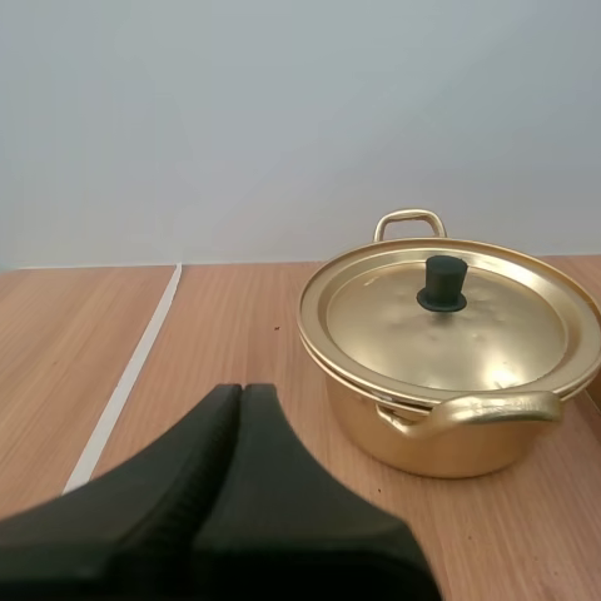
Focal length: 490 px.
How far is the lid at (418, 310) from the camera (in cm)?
28.9
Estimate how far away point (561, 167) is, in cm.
44.1
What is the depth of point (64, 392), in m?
0.35
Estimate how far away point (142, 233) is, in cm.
49.5
